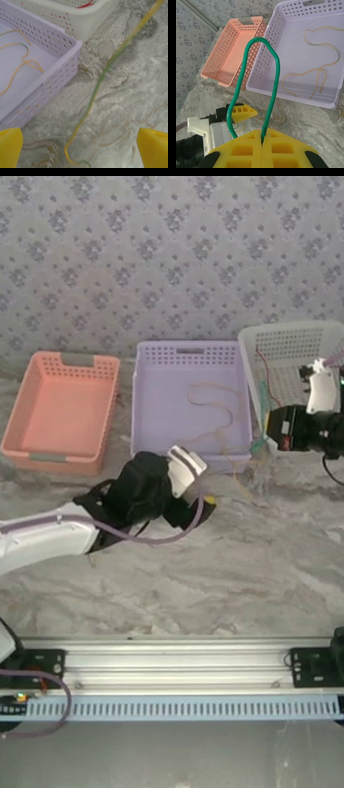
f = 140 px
Q: In the gripper's frame of reference, is the white basket at pixel <75, 15> up or down from the jaws' axis, and how much in cm? Leave out the unit. Use signs: + is down.
A: -7.6
Q: What's the left-right separation from the fingertips to the white basket at pixel <75, 15> in cm? Leave out the unit. Positive means right.
A: -0.6
Q: Where does the purple basket at pixel <58, 75> sit, left or right, with respect to the gripper?
A: left
Q: From the fingertips, how far forward (along the gripper axis) is the purple basket at pixel <58, 75> in cm? Leave out the unit.
A: 13.1
Q: The white basket at pixel <75, 15> — how far ahead of the fingertips along the approach axis in cm? Leave out the unit.
A: 17.7
